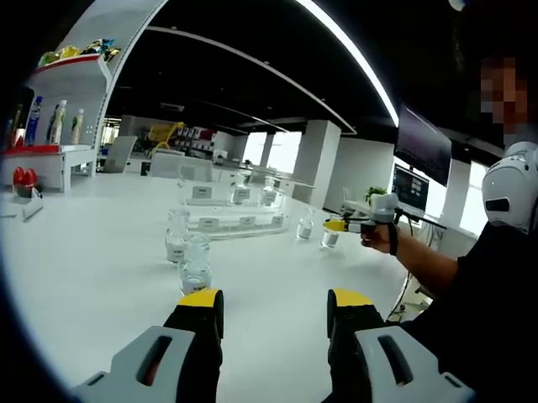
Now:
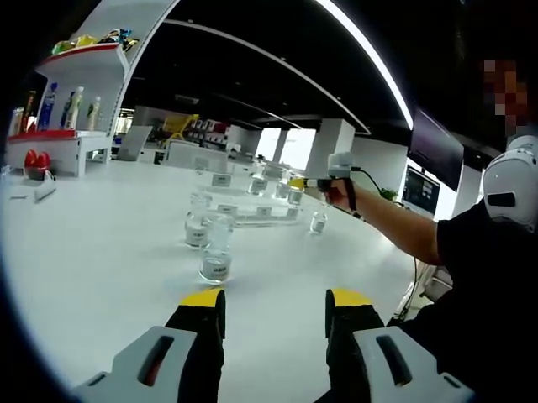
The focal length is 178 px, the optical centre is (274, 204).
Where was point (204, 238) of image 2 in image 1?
[183, 257]
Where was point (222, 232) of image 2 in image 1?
[198, 251]
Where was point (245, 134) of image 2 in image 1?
[231, 140]
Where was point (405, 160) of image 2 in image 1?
[392, 158]
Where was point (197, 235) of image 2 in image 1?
[177, 252]
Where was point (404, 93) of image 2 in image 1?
[389, 91]
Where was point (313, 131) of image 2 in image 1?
[299, 133]
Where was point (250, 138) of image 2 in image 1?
[237, 143]
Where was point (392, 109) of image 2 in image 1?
[378, 108]
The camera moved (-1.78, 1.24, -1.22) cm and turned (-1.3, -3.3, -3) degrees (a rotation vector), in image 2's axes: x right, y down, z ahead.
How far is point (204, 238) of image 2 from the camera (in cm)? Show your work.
Same point in image 1: (183, 257)
Lens distortion: too large to triangulate
Depth by eye ≈ 28.2 cm
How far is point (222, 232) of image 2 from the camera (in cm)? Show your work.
Same point in image 1: (198, 251)
Lens distortion: too large to triangulate
Depth by eye ≈ 20.3 cm
